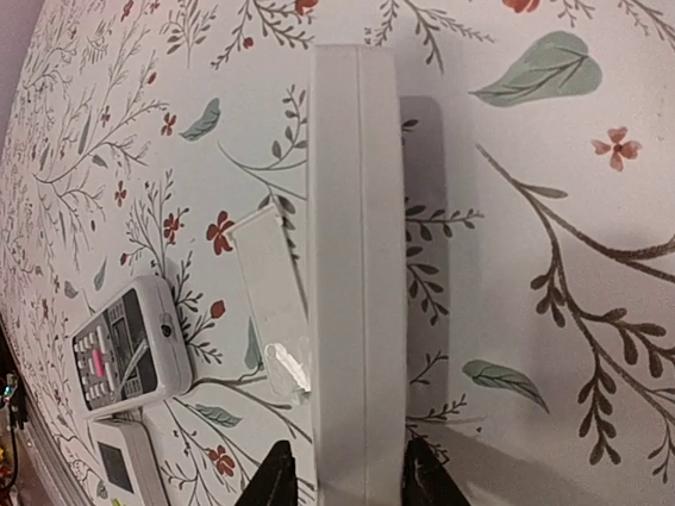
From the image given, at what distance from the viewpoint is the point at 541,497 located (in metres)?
0.085

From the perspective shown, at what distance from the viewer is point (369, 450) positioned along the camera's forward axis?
0.257ft

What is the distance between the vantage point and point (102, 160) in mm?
216

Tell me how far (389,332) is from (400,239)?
0.060 feet

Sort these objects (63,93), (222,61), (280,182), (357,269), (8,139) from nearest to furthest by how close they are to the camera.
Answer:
1. (357,269)
2. (280,182)
3. (222,61)
4. (63,93)
5. (8,139)

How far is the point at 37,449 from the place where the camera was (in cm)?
35.0

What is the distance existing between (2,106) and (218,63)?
56.4cm

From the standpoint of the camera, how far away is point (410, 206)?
10.8 cm

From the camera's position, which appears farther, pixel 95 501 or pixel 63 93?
pixel 63 93

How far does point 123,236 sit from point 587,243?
20.7 centimetres

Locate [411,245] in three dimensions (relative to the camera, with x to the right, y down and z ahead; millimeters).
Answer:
(20, -2, 108)

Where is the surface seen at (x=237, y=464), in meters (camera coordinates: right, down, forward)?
(-0.041, 0.087, 0.148)

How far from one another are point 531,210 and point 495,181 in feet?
0.038

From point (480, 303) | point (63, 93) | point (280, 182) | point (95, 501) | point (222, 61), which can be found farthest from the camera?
point (63, 93)

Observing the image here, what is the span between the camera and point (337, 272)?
0.252 feet

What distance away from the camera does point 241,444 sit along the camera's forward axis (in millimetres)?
146

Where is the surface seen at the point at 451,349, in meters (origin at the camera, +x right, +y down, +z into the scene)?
(0.030, 0.025, 0.101)

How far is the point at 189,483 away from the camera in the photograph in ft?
0.552

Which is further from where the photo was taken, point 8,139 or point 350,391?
point 8,139

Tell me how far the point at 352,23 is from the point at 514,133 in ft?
0.214

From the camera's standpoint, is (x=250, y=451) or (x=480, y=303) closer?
(x=480, y=303)

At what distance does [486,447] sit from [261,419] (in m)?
0.081

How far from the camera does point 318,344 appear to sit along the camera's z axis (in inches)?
3.06
